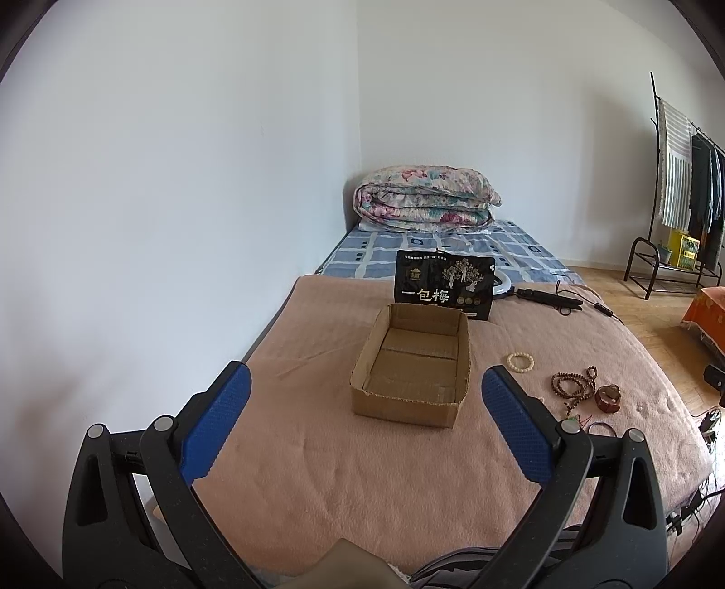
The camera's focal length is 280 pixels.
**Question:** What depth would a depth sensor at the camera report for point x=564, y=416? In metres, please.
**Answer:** 0.34 meters

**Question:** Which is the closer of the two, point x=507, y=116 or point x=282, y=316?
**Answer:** Point x=282, y=316

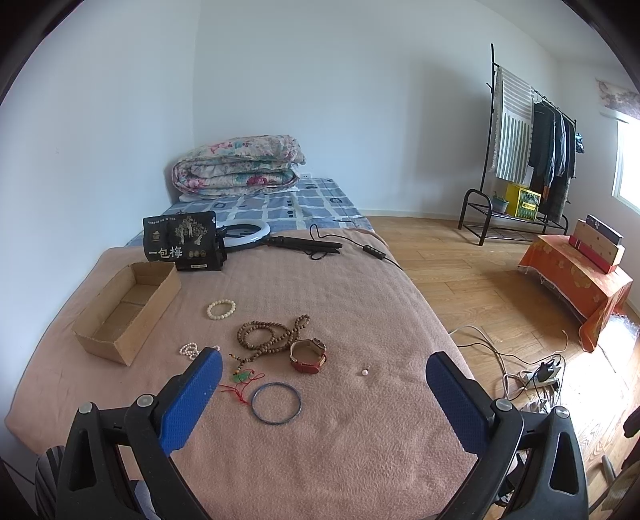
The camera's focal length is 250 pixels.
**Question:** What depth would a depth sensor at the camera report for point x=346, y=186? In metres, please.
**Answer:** 1.79 meters

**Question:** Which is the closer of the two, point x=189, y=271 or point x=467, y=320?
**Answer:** Point x=189, y=271

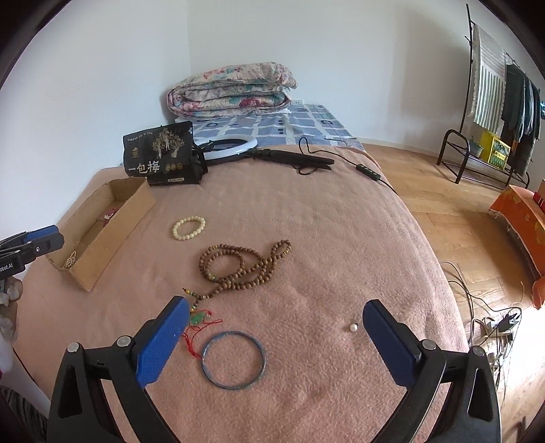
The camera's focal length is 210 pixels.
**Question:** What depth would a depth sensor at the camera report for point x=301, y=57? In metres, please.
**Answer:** 1.11 meters

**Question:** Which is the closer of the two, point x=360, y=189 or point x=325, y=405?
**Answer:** Point x=325, y=405

